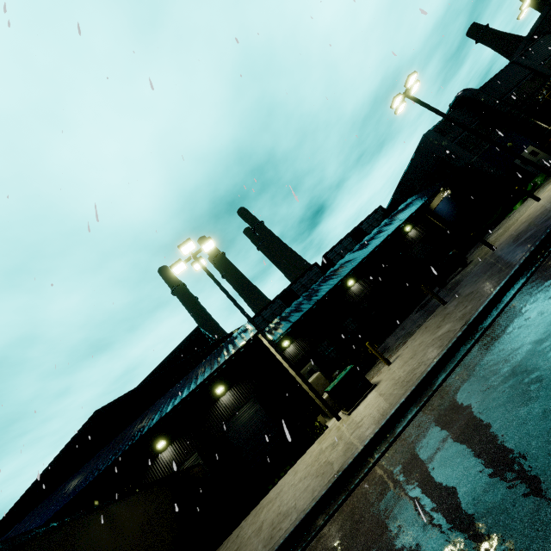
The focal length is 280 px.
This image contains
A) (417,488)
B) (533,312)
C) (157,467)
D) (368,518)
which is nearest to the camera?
(417,488)

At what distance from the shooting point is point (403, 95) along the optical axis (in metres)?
17.5

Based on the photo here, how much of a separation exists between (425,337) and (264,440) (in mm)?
13772

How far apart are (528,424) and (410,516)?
1.93m

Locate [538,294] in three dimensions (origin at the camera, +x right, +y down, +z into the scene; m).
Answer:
(5.74, 0.40, 6.01)

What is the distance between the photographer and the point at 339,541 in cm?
455

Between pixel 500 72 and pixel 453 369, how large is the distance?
39304 mm

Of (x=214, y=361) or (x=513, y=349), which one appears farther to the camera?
(x=214, y=361)

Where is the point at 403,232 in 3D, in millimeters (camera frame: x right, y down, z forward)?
(14379, -4890, 30984)

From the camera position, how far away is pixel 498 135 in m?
25.9

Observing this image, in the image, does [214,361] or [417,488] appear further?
[214,361]

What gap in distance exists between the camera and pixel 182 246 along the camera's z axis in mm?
12484

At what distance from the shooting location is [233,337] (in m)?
19.9

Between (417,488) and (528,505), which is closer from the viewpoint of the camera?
(528,505)

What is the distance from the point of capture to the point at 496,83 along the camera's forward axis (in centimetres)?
2917

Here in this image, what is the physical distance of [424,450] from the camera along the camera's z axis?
4.68 metres

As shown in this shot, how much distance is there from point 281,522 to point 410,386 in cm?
452

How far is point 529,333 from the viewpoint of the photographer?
500 centimetres

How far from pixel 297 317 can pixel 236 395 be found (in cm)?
733

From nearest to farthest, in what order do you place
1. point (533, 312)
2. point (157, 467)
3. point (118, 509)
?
1. point (533, 312)
2. point (118, 509)
3. point (157, 467)

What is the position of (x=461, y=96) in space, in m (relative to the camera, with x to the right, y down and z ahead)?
(18.92, -18.22, 28.09)

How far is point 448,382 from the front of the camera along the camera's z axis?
20.0 ft

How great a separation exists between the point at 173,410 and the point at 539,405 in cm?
1428
